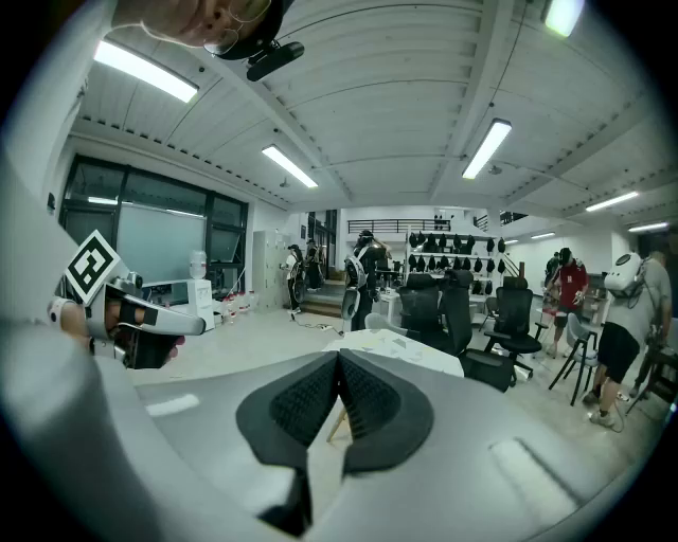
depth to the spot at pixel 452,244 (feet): 9.4
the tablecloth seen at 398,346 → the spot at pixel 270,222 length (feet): 13.7
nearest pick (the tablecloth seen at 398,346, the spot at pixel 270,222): tablecloth seen at 398,346
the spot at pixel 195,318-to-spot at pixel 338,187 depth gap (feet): 9.7
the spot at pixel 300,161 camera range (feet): 8.0
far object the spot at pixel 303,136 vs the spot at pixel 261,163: spot at pixel 261,163
